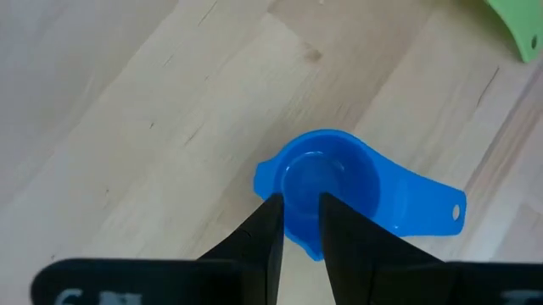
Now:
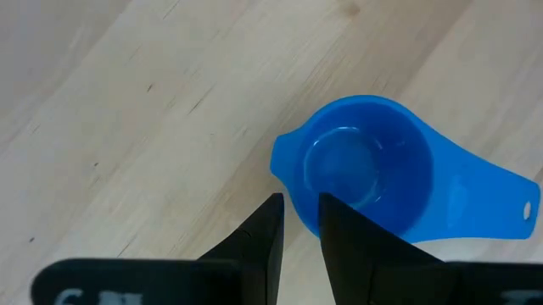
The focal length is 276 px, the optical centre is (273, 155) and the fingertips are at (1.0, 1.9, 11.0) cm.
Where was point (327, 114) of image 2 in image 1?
[296, 144]
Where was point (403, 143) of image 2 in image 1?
[357, 165]
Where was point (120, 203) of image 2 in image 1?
[128, 221]
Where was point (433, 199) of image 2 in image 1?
[381, 208]
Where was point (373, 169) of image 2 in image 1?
[336, 184]
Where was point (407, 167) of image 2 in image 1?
[362, 183]
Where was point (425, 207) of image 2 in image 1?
[375, 213]
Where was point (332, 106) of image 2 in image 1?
[301, 138]
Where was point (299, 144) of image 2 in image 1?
[275, 169]
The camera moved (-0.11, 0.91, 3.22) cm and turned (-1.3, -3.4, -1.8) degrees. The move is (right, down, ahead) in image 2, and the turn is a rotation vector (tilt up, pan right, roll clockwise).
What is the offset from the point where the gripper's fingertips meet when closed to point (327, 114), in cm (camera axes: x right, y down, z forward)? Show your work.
Match in image 1: (296, 144)
Lens distortion: small
With the camera's turn undone = (296, 144) rotated by (1.3, 3.4, 1.8) degrees = (313, 139)
Disparity in y = 139 − 114 = 25 px
Pixels from centre = 139 − 155 = -16 px
Depth = (focal length × move down − pixels from centre × move ahead) / disparity = (276 × 0.91 − (-16) × 3.22) / 25 = (251.16 − (-51.52)) / 25 = 302.68 / 25 = 12.1 cm
Right of the camera = (x − centre x) × depth / focal length = (327 − 273) × 12.1 / 276 = 2.4 cm
Down from the camera = (y − centre y) × depth / focal length = (114 − 155) × 12.1 / 276 = -1.8 cm
From the fingertips = (right, down, depth) − fingertips = (2.4, -1.8, 12.1) − (1.0, 1.9, 11.0) = (1.4, -3.7, 1.1) cm
Would the fingertips close on that exact spot? no
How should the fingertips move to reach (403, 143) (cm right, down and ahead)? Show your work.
Match in image 1: (357, 165)
Lens distortion: small
With the camera's turn undone = (357, 165) rotated by (1.3, 3.4, 1.8) degrees = (375, 162)
Disparity in x = 375 − 403 = -28 px
Pixels from centre = 375 − 273 = 102 px
Depth = (focal length × move right − pixels from centre × move ahead) / disparity = (276 × (-0.11) − 102 × 3.22) / (-28) = (-30.36 − 328.44) / (-28) = -358.8 / (-28) = 12.8 cm
Right of the camera = (x − centre x) × depth / focal length = (403 − 273) × 12.8 / 276 = 6.0 cm
Down from the camera = (y − centre y) × depth / focal length = (143 − 155) × 12.8 / 276 = -0.6 cm
From the fingertips = (right, down, depth) − fingertips = (6.0, -0.6, 12.8) − (1.0, 1.9, 11.0) = (5.0, -2.5, 1.8) cm
Would the fingertips close on that exact spot? no
